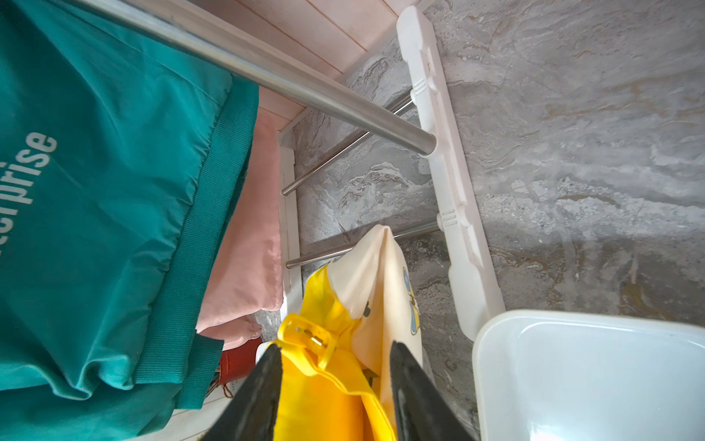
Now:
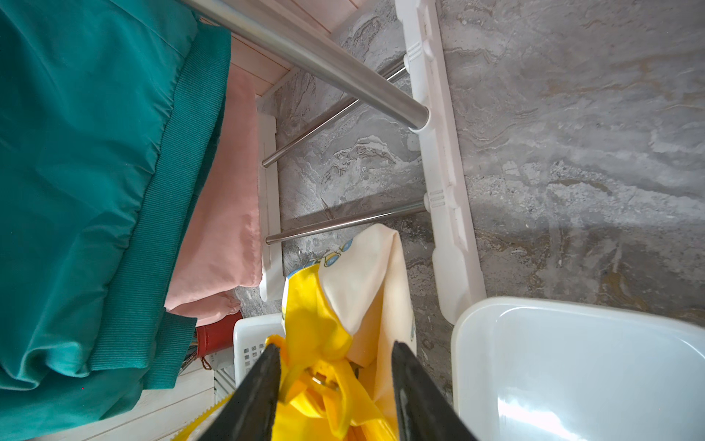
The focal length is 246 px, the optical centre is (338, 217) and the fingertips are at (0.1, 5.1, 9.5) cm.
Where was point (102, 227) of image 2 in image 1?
[148, 253]
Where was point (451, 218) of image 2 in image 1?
[465, 235]
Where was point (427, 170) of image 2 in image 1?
[438, 191]
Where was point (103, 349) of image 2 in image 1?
[146, 363]
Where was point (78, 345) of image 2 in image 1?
[127, 358]
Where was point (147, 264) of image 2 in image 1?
[185, 286]
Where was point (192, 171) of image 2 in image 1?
[224, 201]
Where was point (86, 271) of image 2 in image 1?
[135, 292]
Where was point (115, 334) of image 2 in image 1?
[157, 350]
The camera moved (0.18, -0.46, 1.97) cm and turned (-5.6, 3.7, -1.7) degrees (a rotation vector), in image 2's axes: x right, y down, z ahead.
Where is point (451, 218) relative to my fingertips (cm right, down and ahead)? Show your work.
In image 1: (465, 235)
Lens distortion: small
Corrected for the turn = (465, 235) rotated by (5.6, -3.7, 1.7) degrees = (445, 214)
Disparity in x = 445 - 451 = -6 px, too small to triangulate
Depth by eye ≈ 24.5 cm
Right of the camera = (x - centre x) · depth / focal length = (451 - 338) · 24.5 / 246 = 11.3 cm
Down from the camera = (y - centre y) · depth / focal length = (218 - 217) · 24.5 / 246 = 0.1 cm
From the fingertips = (right, down, depth) - fingertips = (11.3, 0.1, 24.5) - (0.1, 5.1, 9.5) = (11.2, -5.0, 15.0) cm
If I closed now, would that point be between the fingertips? no
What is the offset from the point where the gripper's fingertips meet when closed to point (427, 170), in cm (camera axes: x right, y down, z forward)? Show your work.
In image 1: (438, 191)
Lens distortion: small
Corrected for the turn = (438, 191) rotated by (5.6, -3.7, 1.7) degrees = (422, 170)
Disparity in x = 422 - 427 = -5 px, too small to triangulate
Depth by eye ≈ 25.9 cm
Right of the camera ≈ 9.4 cm
Down from the camera ≈ -4.6 cm
From the fingertips = (right, down, depth) - fingertips = (9.4, -4.6, 25.9) - (0.1, 5.1, 9.5) = (9.3, -9.7, 16.4) cm
If I closed now, would that point be between the fingertips? no
